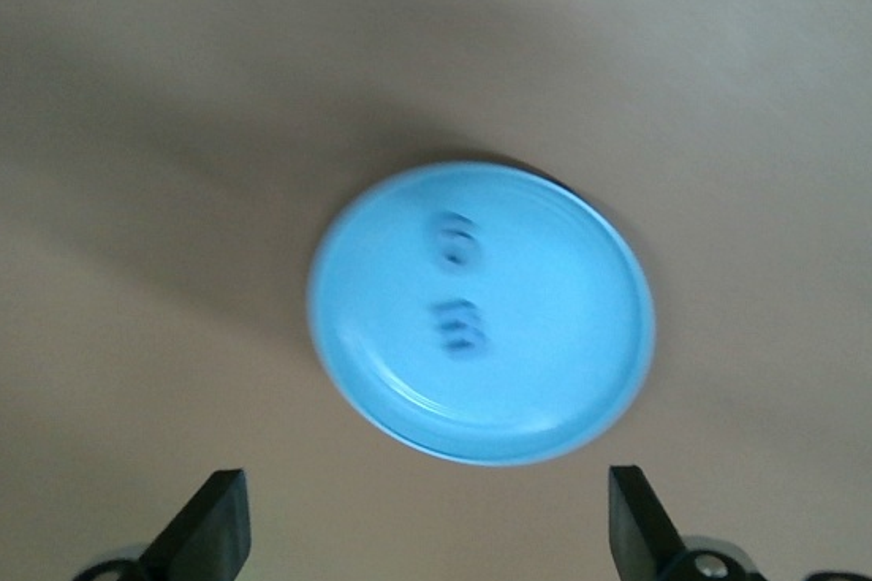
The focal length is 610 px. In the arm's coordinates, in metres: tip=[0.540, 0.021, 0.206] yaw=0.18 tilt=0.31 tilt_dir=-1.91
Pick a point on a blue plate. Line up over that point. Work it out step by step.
Blue plate: pixel (483, 306)
Spot straight below the gripper: (502, 226)
Error right in the image ≈ -0.010 m
Error up in the image ≈ -0.052 m
Image right, in the arm's axes = (cos(yaw), sin(yaw)) = (cos(0.18), sin(0.18)) = (0.984, 0.179)
Image up, in the arm's axes = (-sin(yaw), cos(yaw)) = (-0.179, 0.984)
Move = error right × image right + error up × image up = -0.010 × (0.984, 0.179) + (-0.052) × (-0.179, 0.984) = (-0.001, -0.053) m
Target = tip + move = (0.540, 0.021) + (-0.001, -0.053) = (0.539, -0.032) m
Distance to move = √((-0.001)² + (-0.053)²) = 0.053 m
Lined up before moving (within 0.02 m)? 0.053 ≥ 0.02, so no
